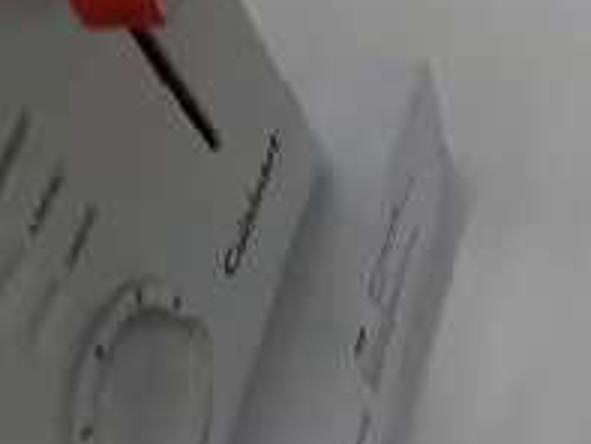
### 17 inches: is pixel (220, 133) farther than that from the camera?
no

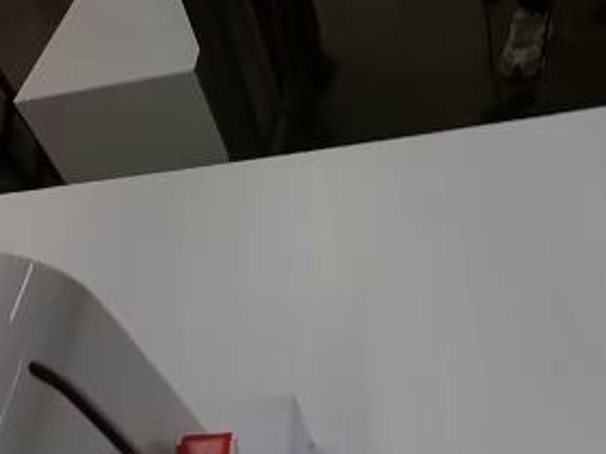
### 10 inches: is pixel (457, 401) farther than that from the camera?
yes

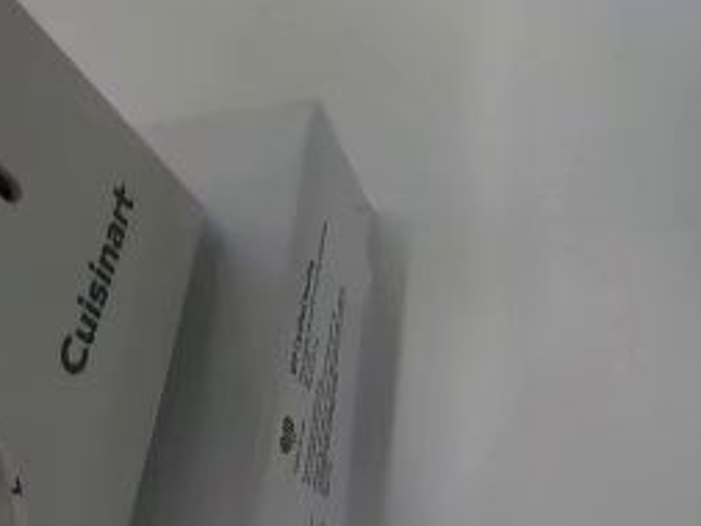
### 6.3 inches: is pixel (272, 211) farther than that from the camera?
yes

